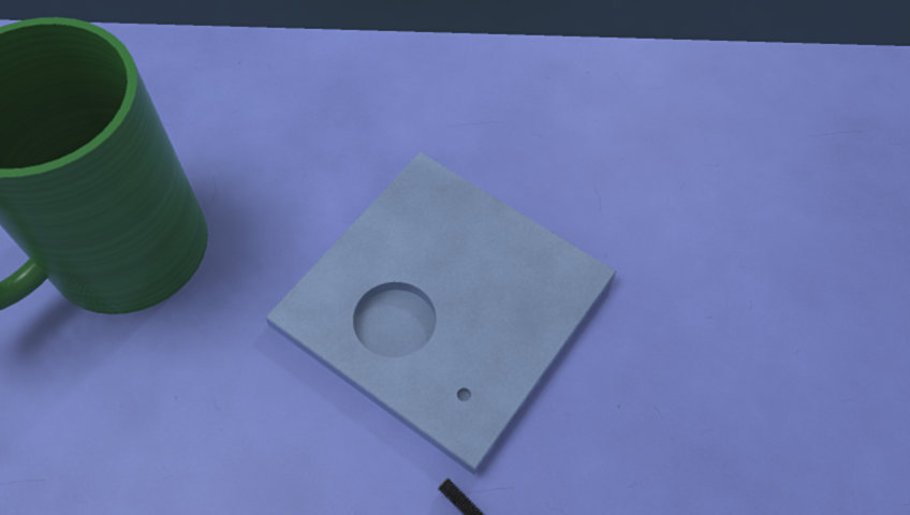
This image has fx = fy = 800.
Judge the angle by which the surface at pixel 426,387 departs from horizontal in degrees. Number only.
0
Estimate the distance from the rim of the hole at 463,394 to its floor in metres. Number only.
0.003
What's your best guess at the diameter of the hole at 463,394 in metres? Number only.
0.005
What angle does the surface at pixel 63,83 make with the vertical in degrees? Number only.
0
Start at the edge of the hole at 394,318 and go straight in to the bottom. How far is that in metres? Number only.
0.007
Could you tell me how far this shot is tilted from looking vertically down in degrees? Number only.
29
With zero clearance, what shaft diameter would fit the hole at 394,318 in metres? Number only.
0.033
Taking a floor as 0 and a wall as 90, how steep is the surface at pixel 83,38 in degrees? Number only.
90
